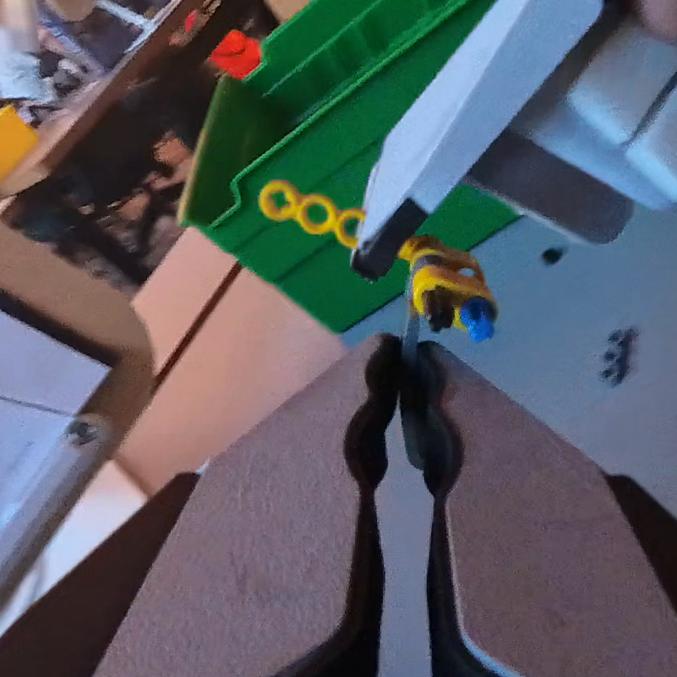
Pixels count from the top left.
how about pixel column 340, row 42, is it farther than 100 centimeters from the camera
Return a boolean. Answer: False
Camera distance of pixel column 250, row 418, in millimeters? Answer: 387
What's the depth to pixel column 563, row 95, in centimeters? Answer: 13.5
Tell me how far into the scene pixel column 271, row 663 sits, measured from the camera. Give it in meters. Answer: 0.067
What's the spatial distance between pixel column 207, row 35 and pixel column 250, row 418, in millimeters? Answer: 1888
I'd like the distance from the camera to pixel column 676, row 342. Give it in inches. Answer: 9.0
